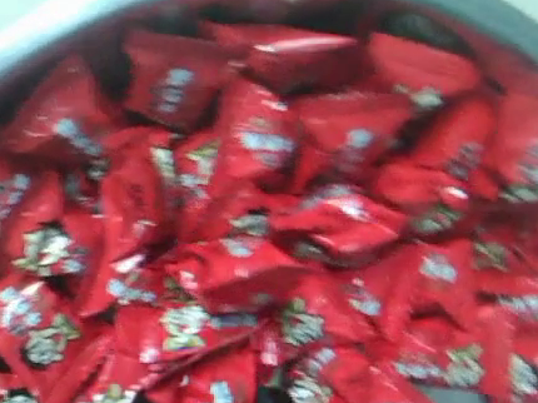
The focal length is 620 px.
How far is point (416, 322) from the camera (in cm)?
18.6
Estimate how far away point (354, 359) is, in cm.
17.9
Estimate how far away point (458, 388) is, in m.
0.191
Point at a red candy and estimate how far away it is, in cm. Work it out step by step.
Pixel: (180, 71)
Edges: (133, 76), (219, 89)
Span in the image = √((219 - 133)² + (89 - 76)²) = 87 px
Actual span ≈ 2.2 cm
Distance from the camera = focal length × actual span / span in the image = 620 × 2.2 / 87 = 15.7 cm
